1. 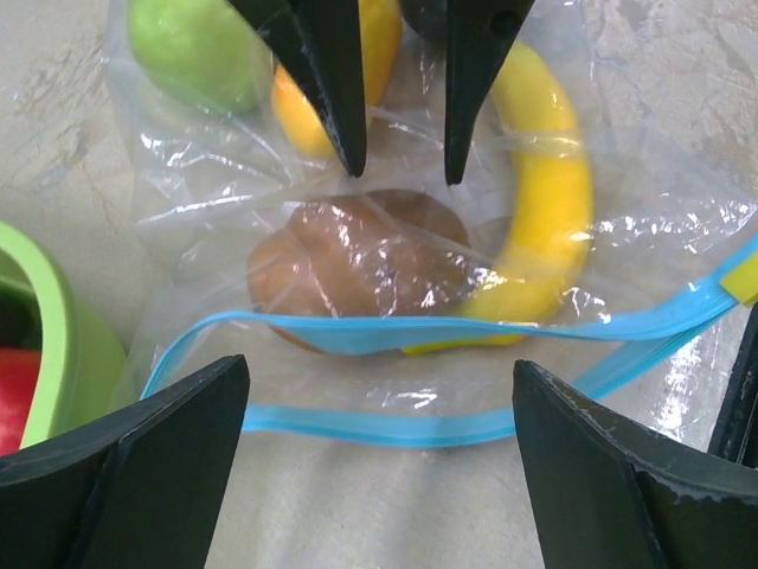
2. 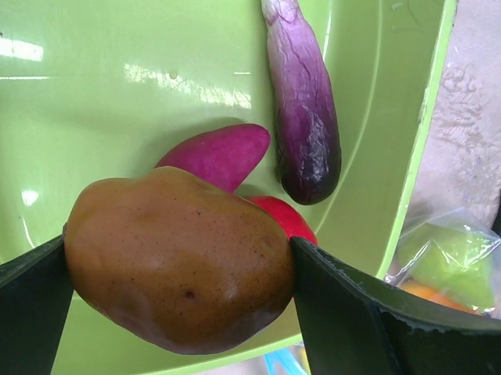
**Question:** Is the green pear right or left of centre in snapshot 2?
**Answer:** right

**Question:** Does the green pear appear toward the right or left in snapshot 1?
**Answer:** left

